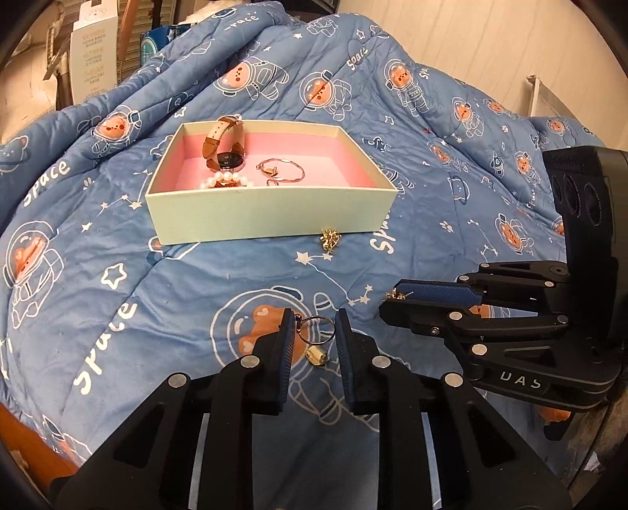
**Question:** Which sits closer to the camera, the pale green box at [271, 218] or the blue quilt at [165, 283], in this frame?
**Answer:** The blue quilt is closer.

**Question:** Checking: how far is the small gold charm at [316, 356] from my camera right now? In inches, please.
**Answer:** Around 5.4 in.

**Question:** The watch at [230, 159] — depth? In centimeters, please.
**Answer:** The camera is 24.7 cm from the watch at [230, 159].

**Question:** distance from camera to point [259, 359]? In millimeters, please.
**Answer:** It's 79 mm away.

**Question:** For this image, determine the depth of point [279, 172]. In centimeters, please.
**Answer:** 26.4 cm from the camera.

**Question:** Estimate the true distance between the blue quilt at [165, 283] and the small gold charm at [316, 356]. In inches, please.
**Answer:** Looks like 4.4 in.

